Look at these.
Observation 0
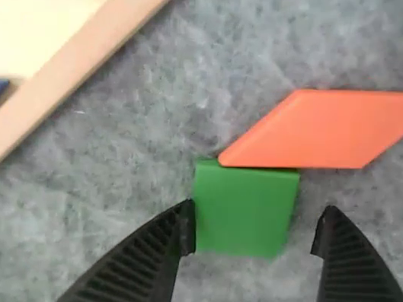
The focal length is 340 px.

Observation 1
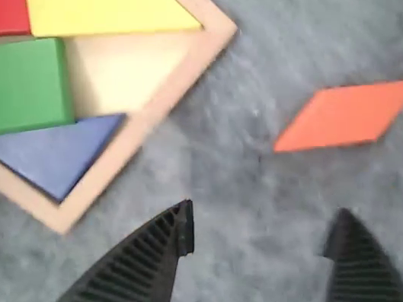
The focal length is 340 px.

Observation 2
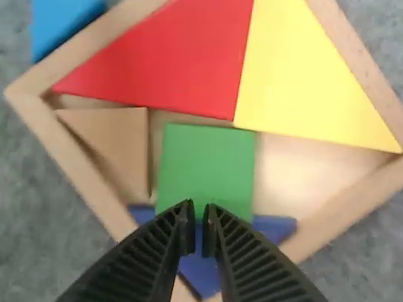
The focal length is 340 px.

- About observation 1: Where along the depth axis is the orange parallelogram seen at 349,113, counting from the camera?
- 153 millimeters.
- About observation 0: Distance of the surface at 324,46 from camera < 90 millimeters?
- No.
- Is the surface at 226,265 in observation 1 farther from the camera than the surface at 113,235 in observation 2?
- Yes.
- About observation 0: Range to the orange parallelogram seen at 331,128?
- 110 millimeters.
